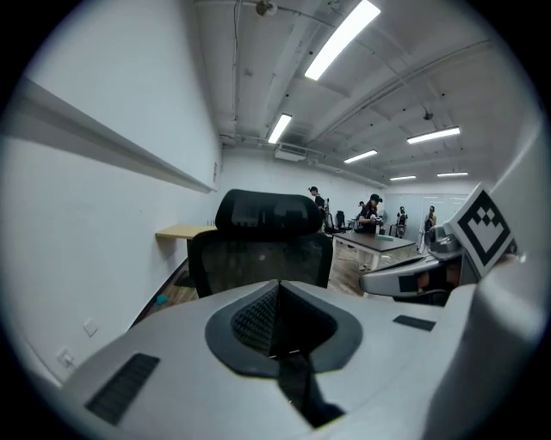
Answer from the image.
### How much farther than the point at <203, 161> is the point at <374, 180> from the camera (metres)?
2.68 m

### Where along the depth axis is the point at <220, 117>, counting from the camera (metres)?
2.38 m

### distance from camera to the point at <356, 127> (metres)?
2.82 m

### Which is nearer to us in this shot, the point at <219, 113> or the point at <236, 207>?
the point at <236, 207>

